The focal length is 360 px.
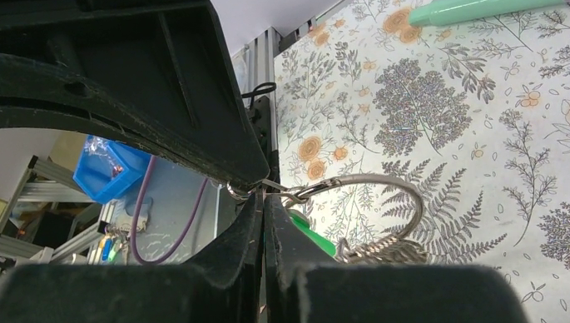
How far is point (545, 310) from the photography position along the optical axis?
0.878ft

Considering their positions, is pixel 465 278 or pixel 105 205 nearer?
pixel 465 278

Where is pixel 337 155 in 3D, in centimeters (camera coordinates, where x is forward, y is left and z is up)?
(46.6, -6.6, 0.8)

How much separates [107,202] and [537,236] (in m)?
0.833

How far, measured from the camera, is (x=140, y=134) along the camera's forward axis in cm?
14.5

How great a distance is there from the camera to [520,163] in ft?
1.062

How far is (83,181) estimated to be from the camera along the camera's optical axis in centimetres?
81.3

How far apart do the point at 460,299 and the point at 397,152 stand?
15.51 inches

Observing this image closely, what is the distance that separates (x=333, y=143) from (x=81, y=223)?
280.3cm

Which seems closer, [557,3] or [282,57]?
[557,3]

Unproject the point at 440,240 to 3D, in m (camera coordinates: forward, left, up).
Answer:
(0.337, -0.142, -0.072)

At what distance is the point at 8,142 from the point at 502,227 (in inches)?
95.98

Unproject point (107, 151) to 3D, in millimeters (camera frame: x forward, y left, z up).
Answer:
(800, 407, 24)

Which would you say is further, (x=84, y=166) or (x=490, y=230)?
(x=84, y=166)

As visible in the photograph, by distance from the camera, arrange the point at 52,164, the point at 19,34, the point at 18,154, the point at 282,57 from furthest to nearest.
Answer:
the point at 52,164, the point at 18,154, the point at 282,57, the point at 19,34

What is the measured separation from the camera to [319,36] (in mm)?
623

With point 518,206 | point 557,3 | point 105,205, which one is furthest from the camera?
point 105,205

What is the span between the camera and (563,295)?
0.265 m

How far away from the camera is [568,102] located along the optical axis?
0.321 m

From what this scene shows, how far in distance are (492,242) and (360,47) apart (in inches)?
13.16

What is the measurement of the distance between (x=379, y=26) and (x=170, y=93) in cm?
46.3

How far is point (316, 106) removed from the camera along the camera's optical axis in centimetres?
53.8

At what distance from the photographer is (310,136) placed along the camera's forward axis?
0.517 meters
